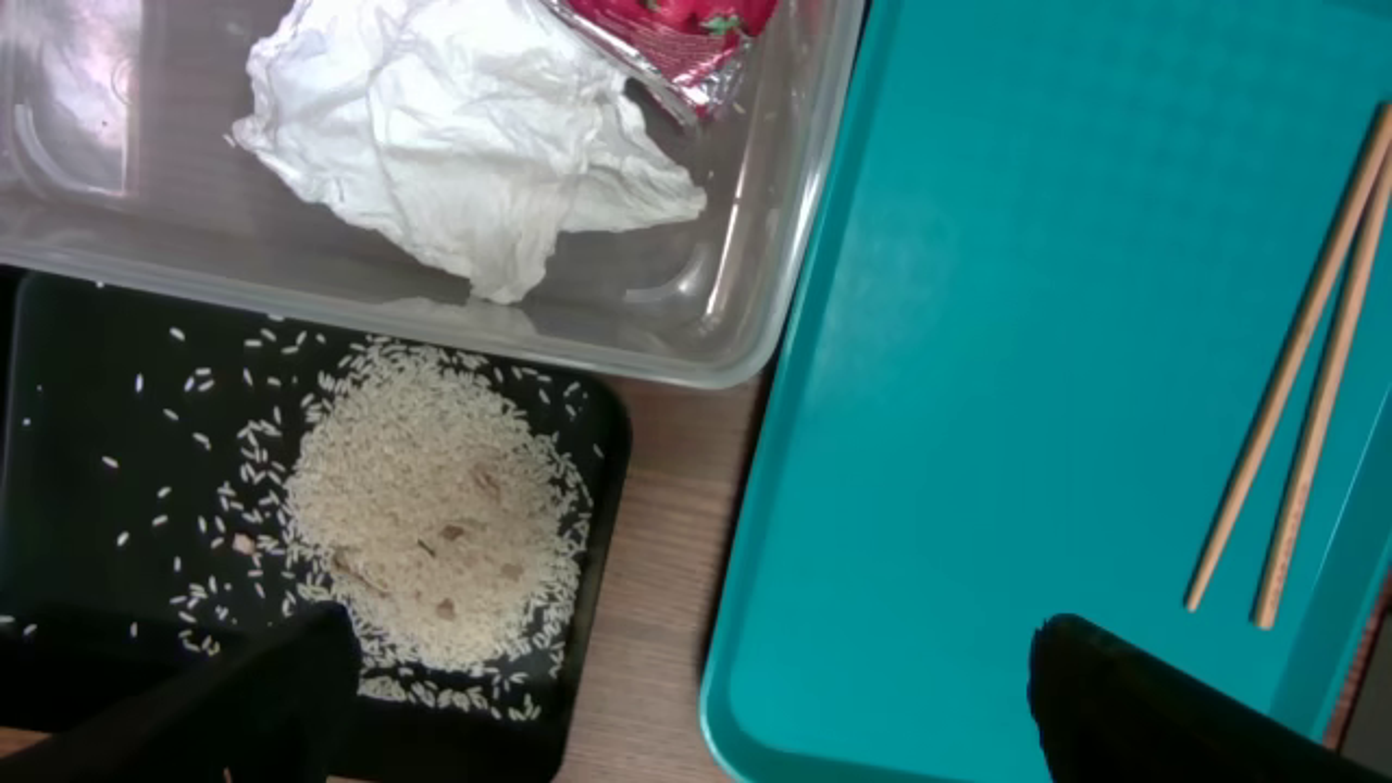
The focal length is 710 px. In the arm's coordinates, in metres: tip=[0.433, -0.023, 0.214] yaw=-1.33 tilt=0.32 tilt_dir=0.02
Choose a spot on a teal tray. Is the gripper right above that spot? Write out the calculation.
Teal tray: pixel (1099, 148)
Spot straight below the gripper: (660, 401)
Offset right in the image ≈ 0.190 m
Offset up in the image ≈ 0.111 m
Image right, in the arm's axes = (cos(yaw), sin(yaw)) = (cos(-1.33), sin(-1.33)) = (0.238, -0.971)
Image up, in the arm's axes = (-sin(yaw), cos(yaw)) = (0.971, 0.238)
Move = offset right × image right + offset up × image up = 0.190 × (0.238, -0.971) + 0.111 × (0.971, 0.238) = (0.153, -0.158) m
New position = tip + move = (0.433, -0.023) + (0.153, -0.158) = (0.586, -0.181) m
Distance to move = √(0.153² + (-0.158)²) = 0.220 m
Lined up (within 0.02 m)? 0.220 ≥ 0.02, so no
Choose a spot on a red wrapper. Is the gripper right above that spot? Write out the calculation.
Red wrapper: pixel (679, 42)
Spot straight below the gripper: (660, 401)
Offset right in the image ≈ 0.006 m
Offset up in the image ≈ 0.138 m
Image right, in the arm's axes = (cos(yaw), sin(yaw)) = (cos(-1.33), sin(-1.33)) = (0.238, -0.971)
Image up, in the arm's axes = (-sin(yaw), cos(yaw)) = (0.971, 0.238)
Move = offset right × image right + offset up × image up = 0.006 × (0.238, -0.971) + 0.138 × (0.971, 0.238) = (0.135, 0.027) m
New position = tip + move = (0.433, -0.023) + (0.135, 0.027) = (0.568, 0.004) m
Distance to move = √(0.135² + 0.027²) = 0.138 m
Lined up (within 0.02 m)? 0.138 ≥ 0.02, so no
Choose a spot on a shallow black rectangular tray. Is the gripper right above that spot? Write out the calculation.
Shallow black rectangular tray: pixel (83, 586)
Spot straight below the gripper: (660, 401)
Offset right in the image ≈ -0.254 m
Offset up in the image ≈ -0.082 m
Image right, in the arm's axes = (cos(yaw), sin(yaw)) = (cos(-1.33), sin(-1.33)) = (0.238, -0.971)
Image up, in the arm's axes = (-sin(yaw), cos(yaw)) = (0.971, 0.238)
Move = offset right × image right + offset up × image up = -0.254 × (0.238, -0.971) + (-0.082) × (0.971, 0.238) = (-0.140, 0.227) m
New position = tip + move = (0.433, -0.023) + (-0.140, 0.227) = (0.293, 0.204) m
Distance to move = √((-0.140)² + 0.227²) = 0.267 m
Lined up (within 0.02 m)? 0.267 ≥ 0.02, so no
